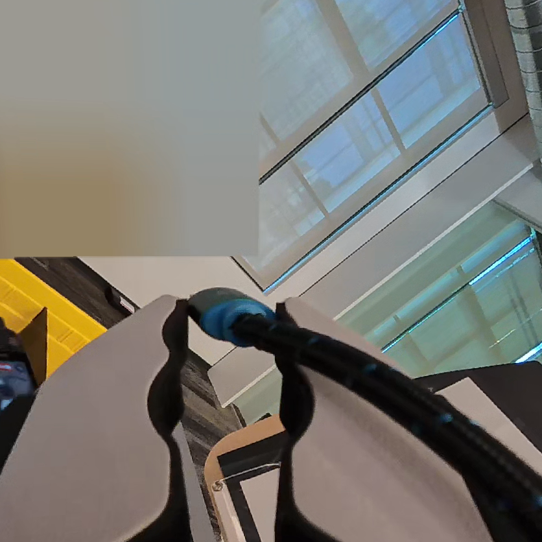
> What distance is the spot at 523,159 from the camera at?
About 145.1 in.
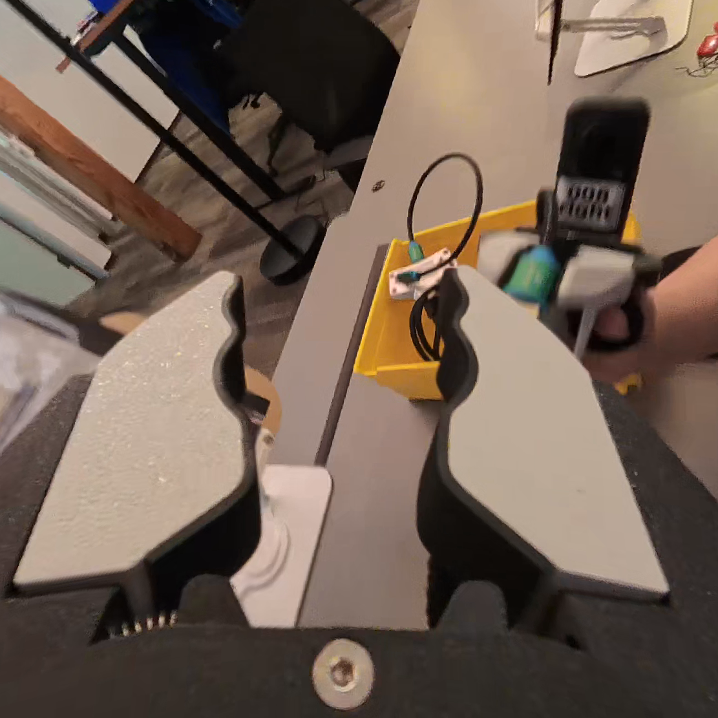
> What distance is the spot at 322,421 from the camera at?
About 30.3 in.
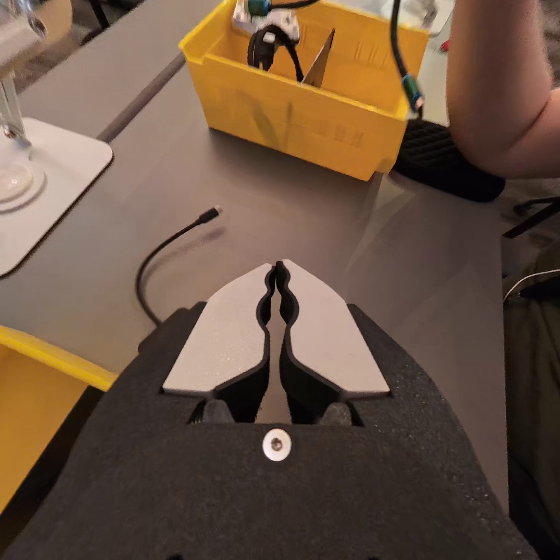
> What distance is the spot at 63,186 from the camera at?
About 11.9 in.
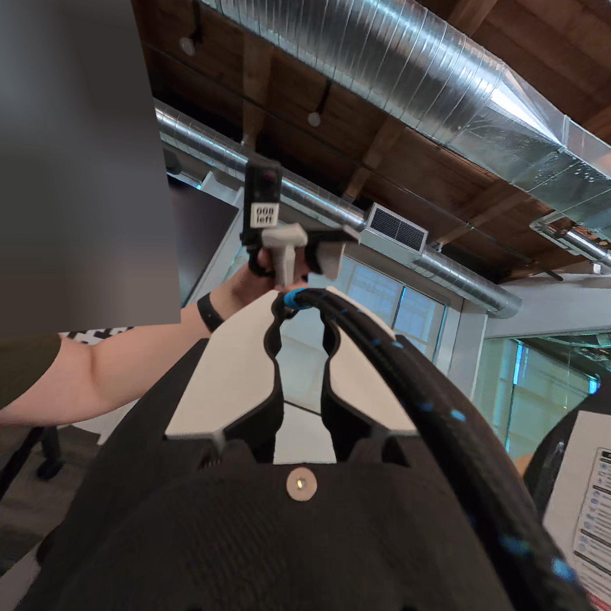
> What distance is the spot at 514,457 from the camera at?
About 142.3 in.
